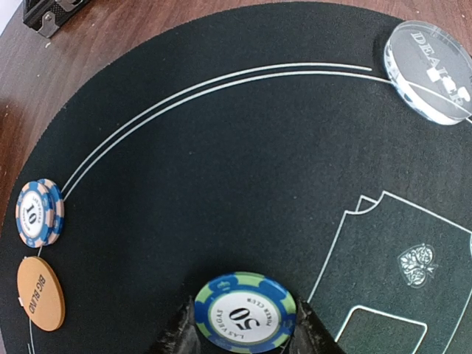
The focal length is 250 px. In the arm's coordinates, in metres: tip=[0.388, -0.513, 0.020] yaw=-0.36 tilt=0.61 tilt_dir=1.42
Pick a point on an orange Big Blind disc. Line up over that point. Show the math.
Orange Big Blind disc: pixel (40, 290)
Spot straight below the gripper: (245, 312)
Error right in the picture ≈ -0.126 m
Error up in the picture ≈ -0.010 m (measured in the arm's xy plane; from this camera angle, the point appears above the landing spot)
Picture right, in the arm's axes = (cos(yaw), sin(yaw)) = (cos(-0.36), sin(-0.36)) = (0.936, -0.352)
Picture up, in the arm's axes = (-sin(yaw), cos(yaw)) = (0.352, 0.936)
Move = error right × picture right + error up × picture up = -0.126 × (0.936, -0.352) + (-0.010) × (0.352, 0.936) = (-0.121, 0.035) m
Goal = tip + move = (0.388, -0.513) + (-0.121, 0.035) = (0.267, -0.478) m
Distance to move = √((-0.121)² + 0.035²) = 0.126 m
Lined up to begin with (within 0.02 m)? 0.126 ≥ 0.02, so no
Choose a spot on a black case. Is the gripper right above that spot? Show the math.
Black case: pixel (51, 20)
Spot straight below the gripper: (245, 312)
Error right in the picture ≈ -0.157 m
Error up in the picture ≈ 0.190 m
Picture right, in the arm's axes = (cos(yaw), sin(yaw)) = (cos(-0.36), sin(-0.36)) = (0.936, -0.352)
Picture up, in the arm's axes = (-sin(yaw), cos(yaw)) = (0.352, 0.936)
Move = error right × picture right + error up × picture up = -0.157 × (0.936, -0.352) + 0.190 × (0.352, 0.936) = (-0.080, 0.233) m
Goal = tip + move = (0.388, -0.513) + (-0.080, 0.233) = (0.308, -0.280) m
Distance to move = √((-0.080)² + 0.233²) = 0.246 m
Lined up (within 0.02 m)? 0.246 ≥ 0.02, so no
